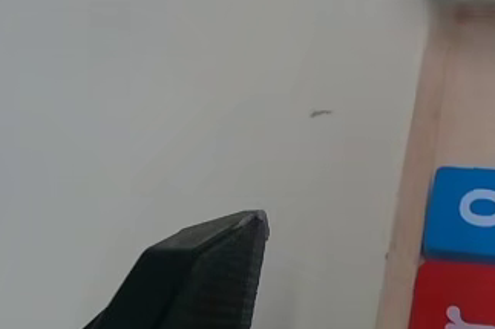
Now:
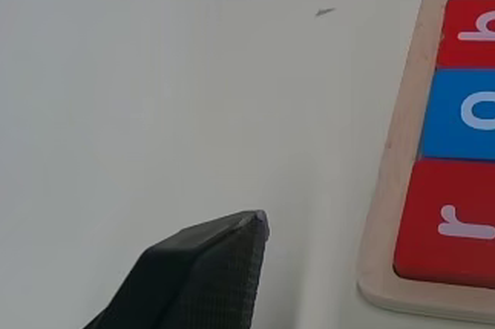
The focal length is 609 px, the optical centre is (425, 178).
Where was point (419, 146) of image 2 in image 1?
[421, 248]
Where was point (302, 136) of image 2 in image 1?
[308, 236]
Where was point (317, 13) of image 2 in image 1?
[317, 115]
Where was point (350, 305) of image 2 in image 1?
out of view
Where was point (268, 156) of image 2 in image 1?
[277, 256]
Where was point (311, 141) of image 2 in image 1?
[317, 241]
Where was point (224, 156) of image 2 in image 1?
hidden
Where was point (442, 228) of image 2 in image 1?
out of view
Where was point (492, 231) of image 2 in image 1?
out of view
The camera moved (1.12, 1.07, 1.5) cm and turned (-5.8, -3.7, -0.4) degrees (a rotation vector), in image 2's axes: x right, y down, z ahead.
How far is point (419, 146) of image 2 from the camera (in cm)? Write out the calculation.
Same point in image 1: (421, 248)
Lens distortion: small
Without the rotation = (421, 248) rotated by (5.8, 3.7, 0.4) degrees = (460, 186)
Shift in x = 460 - 419 = 41 px
Pixels from centre = 460 - 425 = 35 px
Depth = (focal length * move right - pixels from centre * move ahead) / shift = (609 * 1.12 - 35 * 1.5) / 41 = (682.08 - 52.5) / 41 = 629.58 / 41 = 15.4 cm
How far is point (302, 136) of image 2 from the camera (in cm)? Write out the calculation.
Same point in image 1: (308, 236)
Lens distortion: small
Without the rotation = (308, 236) rotated by (5.8, 3.7, 0.4) degrees = (349, 173)
Shift in x = 349 - 302 = 47 px
Pixels from centre = 349 - 425 = -76 px
Depth = (focal length * move right - pixels from centre * move ahead) / shift = (609 * 1.12 - (-76) * 1.5) / 47 = (682.08 - (-114)) / 47 = 796.08 / 47 = 16.9 cm
